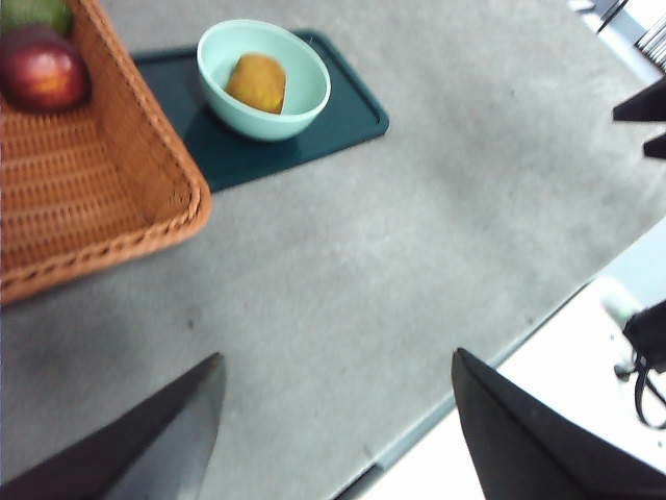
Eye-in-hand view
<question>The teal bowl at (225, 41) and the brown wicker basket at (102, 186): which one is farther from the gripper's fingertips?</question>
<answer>teal bowl</answer>
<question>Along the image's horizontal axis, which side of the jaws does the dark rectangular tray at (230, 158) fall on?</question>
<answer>left</answer>
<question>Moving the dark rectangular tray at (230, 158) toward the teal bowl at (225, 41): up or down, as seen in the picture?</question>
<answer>up</answer>
